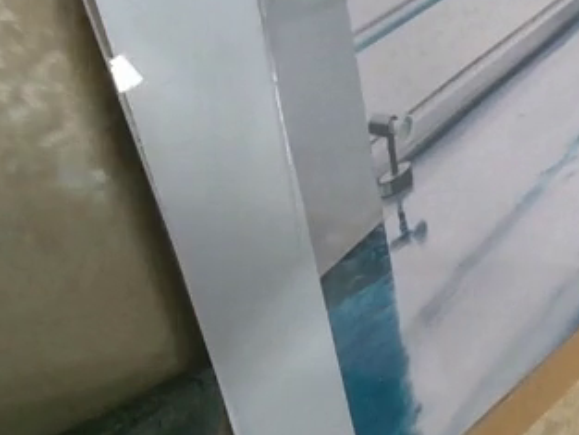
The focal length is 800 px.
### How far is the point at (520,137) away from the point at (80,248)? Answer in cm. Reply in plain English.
Straight-line distance, the point at (520,137) to the point at (80,248): 11.1 cm.

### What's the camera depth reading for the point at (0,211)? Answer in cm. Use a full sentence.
From the viewpoint of this photo, the point at (0,211) is 12.8 cm away.

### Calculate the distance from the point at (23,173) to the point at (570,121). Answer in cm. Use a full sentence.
As the crow flies, the point at (23,173) to the point at (570,121) is 14.0 cm.

